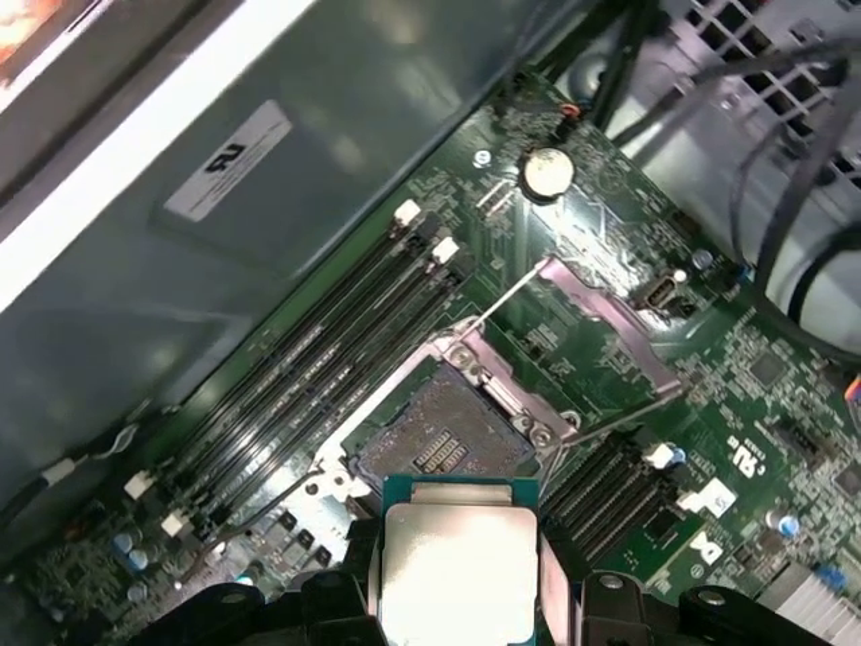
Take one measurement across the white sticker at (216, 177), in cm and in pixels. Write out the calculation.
Real span ≈ 3.0 cm
Edge pixels: (180, 214), (282, 112)
Span in pixels = sqrt((282 - 180)^2 + (214 - 112)^2) = 144 px
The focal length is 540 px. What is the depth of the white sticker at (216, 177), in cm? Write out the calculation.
Distance = focal length * real span / span in pixels = 540 * 3.0 / 144 = 11.2 cm
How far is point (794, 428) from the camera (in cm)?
21.3
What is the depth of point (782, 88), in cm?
21.8
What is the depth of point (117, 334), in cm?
13.2
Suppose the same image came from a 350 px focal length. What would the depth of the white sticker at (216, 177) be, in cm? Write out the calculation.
Distance = focal length * real span / span in pixels = 350 * 3.0 / 144 = 7.3 cm
